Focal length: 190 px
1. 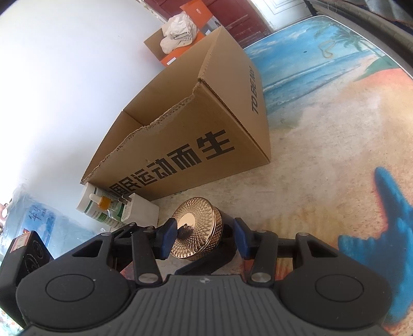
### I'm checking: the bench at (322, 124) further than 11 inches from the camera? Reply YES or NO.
NO.

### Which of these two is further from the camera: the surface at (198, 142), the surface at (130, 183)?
The surface at (130, 183).

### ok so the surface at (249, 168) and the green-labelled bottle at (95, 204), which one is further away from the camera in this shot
The green-labelled bottle at (95, 204).

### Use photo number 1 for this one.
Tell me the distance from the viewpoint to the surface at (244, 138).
6.5 inches.

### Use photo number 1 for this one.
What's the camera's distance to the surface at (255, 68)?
11.2 inches.

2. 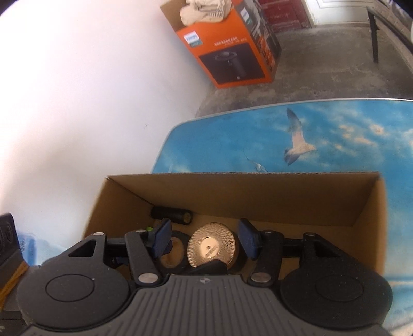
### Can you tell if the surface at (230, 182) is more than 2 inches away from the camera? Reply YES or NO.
YES.

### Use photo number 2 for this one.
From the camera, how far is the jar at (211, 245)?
7.4 inches.

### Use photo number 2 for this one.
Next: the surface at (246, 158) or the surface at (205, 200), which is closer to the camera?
The surface at (205, 200).

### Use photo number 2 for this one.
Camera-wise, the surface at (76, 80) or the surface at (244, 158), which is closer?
The surface at (244, 158).

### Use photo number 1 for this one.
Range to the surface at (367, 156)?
4.7 inches.

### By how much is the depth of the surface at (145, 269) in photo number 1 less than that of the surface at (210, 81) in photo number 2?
48.8 inches.

